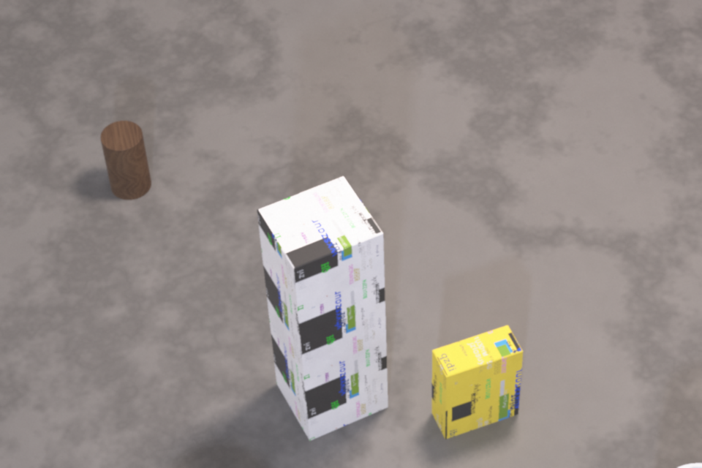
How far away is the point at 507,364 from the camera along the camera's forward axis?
52.06 inches

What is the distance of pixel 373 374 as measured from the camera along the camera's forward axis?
1348mm

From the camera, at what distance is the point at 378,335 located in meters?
1.31

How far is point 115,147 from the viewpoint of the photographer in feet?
4.95

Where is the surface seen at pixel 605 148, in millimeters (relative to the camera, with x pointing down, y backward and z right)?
(-81, -1581, 243)

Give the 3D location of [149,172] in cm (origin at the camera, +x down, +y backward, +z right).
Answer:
(-5.8, -156.0, -19.0)

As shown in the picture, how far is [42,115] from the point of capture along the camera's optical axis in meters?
1.64

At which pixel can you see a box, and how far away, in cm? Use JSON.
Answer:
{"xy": [476, 382], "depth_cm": 132.4}

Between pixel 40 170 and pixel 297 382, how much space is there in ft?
1.31

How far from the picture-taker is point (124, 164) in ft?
4.99

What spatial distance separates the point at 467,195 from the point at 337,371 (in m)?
0.29

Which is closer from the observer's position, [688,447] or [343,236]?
[343,236]

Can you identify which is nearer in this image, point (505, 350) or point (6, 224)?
point (505, 350)

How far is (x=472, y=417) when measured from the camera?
4.461 ft

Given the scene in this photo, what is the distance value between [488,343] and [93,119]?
0.52 meters

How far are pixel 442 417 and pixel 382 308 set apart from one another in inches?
4.96

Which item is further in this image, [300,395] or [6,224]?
[6,224]

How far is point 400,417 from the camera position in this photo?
138.6cm
